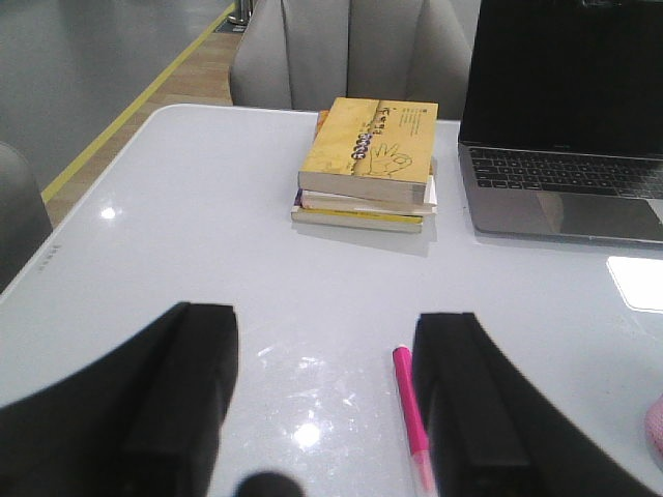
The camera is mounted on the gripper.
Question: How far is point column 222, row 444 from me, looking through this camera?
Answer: around 38.0 cm

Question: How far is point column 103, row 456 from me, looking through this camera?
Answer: around 6.9 cm

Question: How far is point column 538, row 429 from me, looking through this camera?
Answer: around 7.7 cm

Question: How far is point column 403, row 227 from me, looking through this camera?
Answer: around 58.6 cm

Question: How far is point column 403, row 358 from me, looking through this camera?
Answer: around 42.6 cm

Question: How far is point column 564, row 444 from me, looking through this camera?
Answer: around 7.3 cm

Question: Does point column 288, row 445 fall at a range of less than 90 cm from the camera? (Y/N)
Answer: Y

